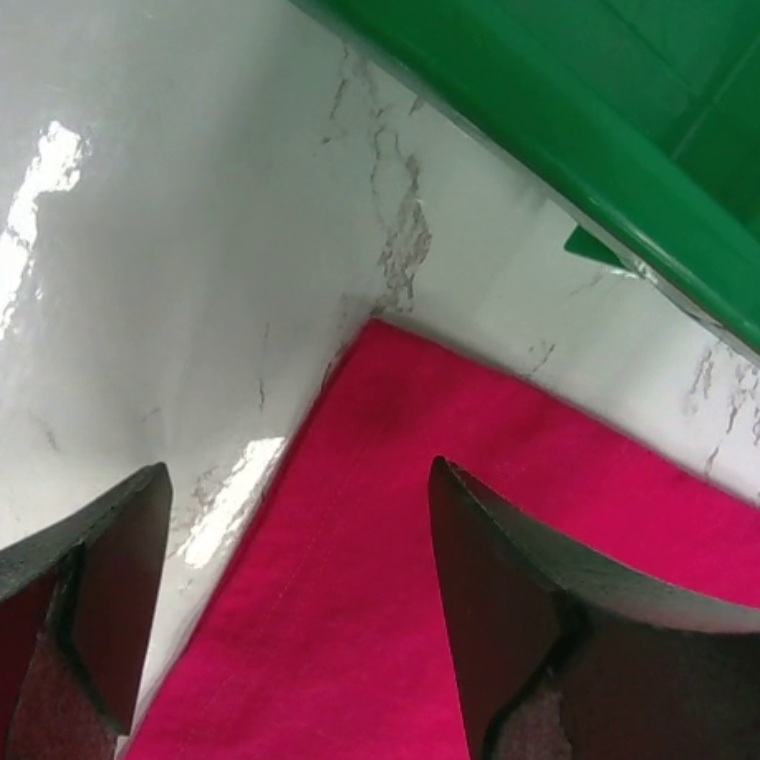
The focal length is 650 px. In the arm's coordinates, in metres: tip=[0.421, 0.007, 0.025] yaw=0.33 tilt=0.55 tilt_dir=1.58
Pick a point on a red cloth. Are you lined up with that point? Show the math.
Red cloth: pixel (312, 683)
Spot straight below the gripper: (286, 455)
Error right in the image ≈ 0.006 m
Error up in the image ≈ -0.077 m
Image right, in the arm's axes = (cos(yaw), sin(yaw)) = (cos(0.33), sin(0.33)) = (0.946, 0.324)
Image up, in the arm's axes = (-sin(yaw), cos(yaw)) = (-0.324, 0.946)
Move = error right · image right + error up · image up = 0.006 · (0.946, 0.324) + (-0.077) · (-0.324, 0.946) = (0.031, -0.071) m
New position = tip + move = (0.421, 0.007) + (0.031, -0.071) = (0.452, -0.064) m
Distance to move = √(0.031² + (-0.071)²) = 0.077 m
Lined up (within 0.02 m)? 0.077 ≥ 0.02, so no
